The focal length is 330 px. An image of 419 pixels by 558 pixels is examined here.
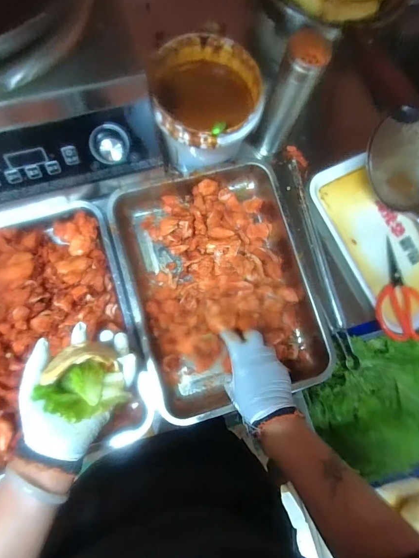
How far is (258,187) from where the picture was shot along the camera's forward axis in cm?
62.9

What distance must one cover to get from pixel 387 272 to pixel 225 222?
0.33m

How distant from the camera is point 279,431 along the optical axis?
41.4 cm

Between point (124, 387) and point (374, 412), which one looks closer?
point (124, 387)

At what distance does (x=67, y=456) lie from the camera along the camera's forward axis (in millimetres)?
346

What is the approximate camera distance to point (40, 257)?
0.56m

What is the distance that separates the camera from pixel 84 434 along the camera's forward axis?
0.36m

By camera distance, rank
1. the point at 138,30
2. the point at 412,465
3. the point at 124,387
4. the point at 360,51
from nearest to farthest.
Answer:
the point at 124,387 → the point at 360,51 → the point at 412,465 → the point at 138,30

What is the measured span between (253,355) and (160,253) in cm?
24.7

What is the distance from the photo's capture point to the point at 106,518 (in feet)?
1.21

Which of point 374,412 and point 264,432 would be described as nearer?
point 264,432

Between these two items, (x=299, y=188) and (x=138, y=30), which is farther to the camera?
(x=138, y=30)

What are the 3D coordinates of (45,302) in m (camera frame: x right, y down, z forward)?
(-0.267, 0.038, 0.534)

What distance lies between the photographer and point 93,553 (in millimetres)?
281

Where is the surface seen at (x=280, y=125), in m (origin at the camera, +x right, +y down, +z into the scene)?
(0.128, -0.277, 0.605)

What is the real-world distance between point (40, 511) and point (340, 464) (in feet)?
1.09

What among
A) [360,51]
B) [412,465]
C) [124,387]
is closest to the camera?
[124,387]

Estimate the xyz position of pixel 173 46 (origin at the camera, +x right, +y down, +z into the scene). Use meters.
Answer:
(-0.060, -0.381, 0.552)

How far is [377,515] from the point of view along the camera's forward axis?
34.5 centimetres

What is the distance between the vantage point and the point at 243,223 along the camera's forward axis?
597 millimetres

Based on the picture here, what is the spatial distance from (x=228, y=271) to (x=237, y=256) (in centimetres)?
3.4

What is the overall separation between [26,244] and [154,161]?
253 mm

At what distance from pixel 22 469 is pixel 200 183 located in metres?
0.49
